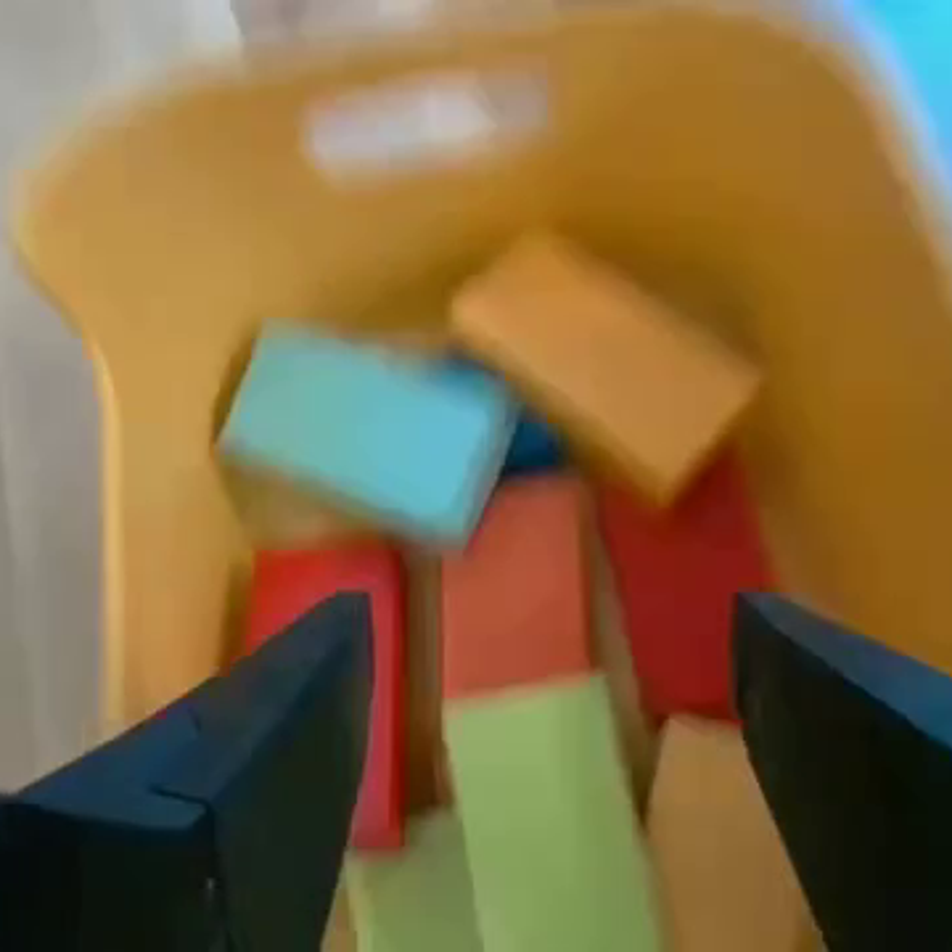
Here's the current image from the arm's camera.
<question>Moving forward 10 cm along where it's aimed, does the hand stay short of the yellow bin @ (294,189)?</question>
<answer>no</answer>
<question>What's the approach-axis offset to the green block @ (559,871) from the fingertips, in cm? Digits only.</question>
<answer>0.9</answer>
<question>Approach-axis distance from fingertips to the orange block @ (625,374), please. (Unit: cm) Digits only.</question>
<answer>6.7</answer>
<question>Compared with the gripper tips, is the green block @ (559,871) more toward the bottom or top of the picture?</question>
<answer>bottom</answer>
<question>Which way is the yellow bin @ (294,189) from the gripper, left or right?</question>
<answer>left</answer>
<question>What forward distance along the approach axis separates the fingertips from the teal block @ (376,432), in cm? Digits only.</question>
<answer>6.4</answer>
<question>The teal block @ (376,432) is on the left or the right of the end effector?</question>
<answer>left</answer>
